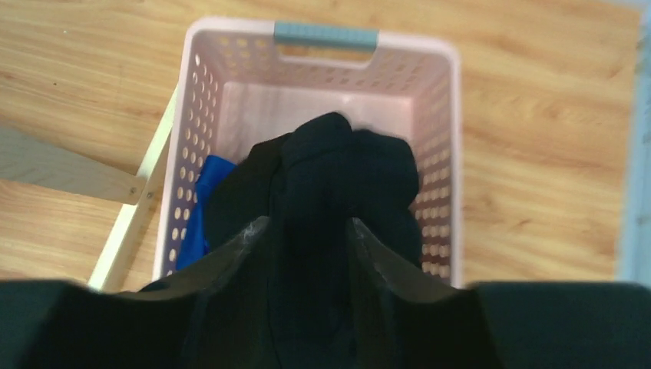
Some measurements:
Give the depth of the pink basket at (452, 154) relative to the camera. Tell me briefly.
Around 24.2 cm.
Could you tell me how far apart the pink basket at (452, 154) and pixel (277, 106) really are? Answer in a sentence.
It comes to 16.9 cm.
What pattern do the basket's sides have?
Rows of small holes
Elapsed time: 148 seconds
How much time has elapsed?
148 seconds
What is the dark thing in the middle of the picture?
It is a crumpled piece of black fabric, possibly clothing.
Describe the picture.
A pink plastic basket holding black fabric and something blue sits on a wooden surface, with dark gripper fingers at the bottom edge.
